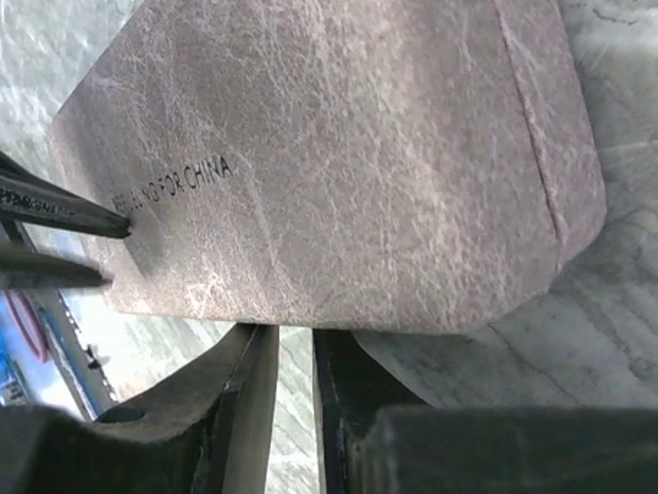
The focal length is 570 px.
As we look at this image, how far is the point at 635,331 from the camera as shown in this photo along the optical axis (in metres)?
0.088

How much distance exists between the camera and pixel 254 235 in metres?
0.098

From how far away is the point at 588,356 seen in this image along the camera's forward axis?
96 mm

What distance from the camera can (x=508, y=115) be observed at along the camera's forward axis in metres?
0.068

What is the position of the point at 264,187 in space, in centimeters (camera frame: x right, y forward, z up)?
(-1.0, 9.0, 0.9)

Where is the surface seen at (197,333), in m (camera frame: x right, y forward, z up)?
(-0.053, 0.227, -0.035)

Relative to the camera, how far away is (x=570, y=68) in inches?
3.04

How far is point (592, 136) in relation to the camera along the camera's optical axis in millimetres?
83

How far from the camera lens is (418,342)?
12.7 centimetres

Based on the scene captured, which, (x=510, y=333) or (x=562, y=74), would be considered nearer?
(x=562, y=74)

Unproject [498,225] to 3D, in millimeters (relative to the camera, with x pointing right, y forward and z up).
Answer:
(20, 66, 3)

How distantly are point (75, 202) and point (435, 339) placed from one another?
0.087 metres

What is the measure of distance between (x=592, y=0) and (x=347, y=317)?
2.20 inches

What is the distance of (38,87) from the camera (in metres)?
0.285

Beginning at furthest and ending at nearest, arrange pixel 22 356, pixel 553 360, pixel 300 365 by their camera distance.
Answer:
pixel 22 356 > pixel 300 365 > pixel 553 360

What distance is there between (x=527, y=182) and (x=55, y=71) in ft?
0.827

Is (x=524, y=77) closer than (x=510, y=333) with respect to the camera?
Yes

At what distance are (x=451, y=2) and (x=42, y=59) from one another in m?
0.261

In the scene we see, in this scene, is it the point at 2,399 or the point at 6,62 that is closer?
the point at 6,62

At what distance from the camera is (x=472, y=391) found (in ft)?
0.392

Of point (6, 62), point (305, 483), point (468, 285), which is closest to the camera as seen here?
point (468, 285)

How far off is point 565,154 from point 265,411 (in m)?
0.076

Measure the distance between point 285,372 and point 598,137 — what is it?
12.4 centimetres
